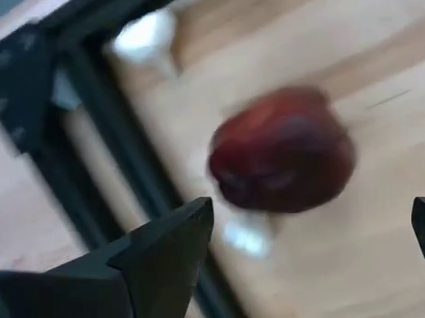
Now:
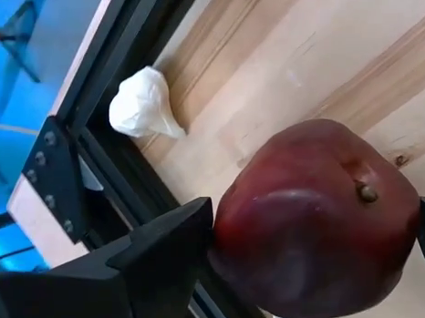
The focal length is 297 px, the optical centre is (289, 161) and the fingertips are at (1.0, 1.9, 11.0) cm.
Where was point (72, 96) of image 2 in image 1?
[70, 10]
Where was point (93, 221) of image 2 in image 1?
[49, 134]
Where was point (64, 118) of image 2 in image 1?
[51, 27]
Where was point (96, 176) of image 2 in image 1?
[74, 91]
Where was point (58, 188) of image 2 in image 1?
[17, 93]
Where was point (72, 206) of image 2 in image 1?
[31, 114]
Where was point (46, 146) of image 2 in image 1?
[17, 49]
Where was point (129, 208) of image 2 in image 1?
[105, 130]
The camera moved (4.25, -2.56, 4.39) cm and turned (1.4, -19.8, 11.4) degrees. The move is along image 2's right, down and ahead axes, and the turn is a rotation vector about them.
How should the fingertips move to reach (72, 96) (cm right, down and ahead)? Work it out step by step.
Same point in image 1: (70, 10)
Lens distortion: small
Corrected for the turn = (70, 10) rotated by (-1.4, 19.8, -11.4) degrees = (182, 72)
Disparity in x = 182 - 72 = 110 px
Pixels from centre = 182 - 289 = -107 px
Depth = (focal length · move right - pixels from centre · move ahead) / disparity = (297 · 4.25 - (-107) · 4.39) / 110 = (1262.25 - (-469.73)) / 110 = 1731.98 / 110 = 15.7 cm
Right of the camera ≈ -11.7 cm
Down from the camera ≈ -3.5 cm
Offset = (right, down, depth) - fingertips = (-11.7, -3.5, 15.7) - (1.0, 1.9, 11.0) = (-12.7, -5.4, 4.7) cm
Would closing now pinch that exact spot? no
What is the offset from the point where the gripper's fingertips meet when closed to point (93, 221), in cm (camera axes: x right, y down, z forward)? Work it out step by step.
Same point in image 1: (49, 134)
Lens distortion: small
Corrected for the turn = (49, 134) rotated by (-1.4, 19.8, -11.4) degrees = (186, 176)
Disparity in x = 186 - 93 = 93 px
Pixels from centre = 186 - 289 = -103 px
Depth = (focal length · move right - pixels from centre · move ahead) / disparity = (297 · 4.25 - (-103) · 4.39) / 93 = (1262.25 - (-452.17)) / 93 = 1714.42 / 93 = 18.4 cm
Right of the camera ≈ -12.3 cm
Down from the camera ≈ 3.8 cm
Offset = (right, down, depth) - fingertips = (-12.3, 3.8, 18.4) - (1.0, 1.9, 11.0) = (-13.3, 1.9, 7.4) cm
Would closing now pinch that exact spot? no
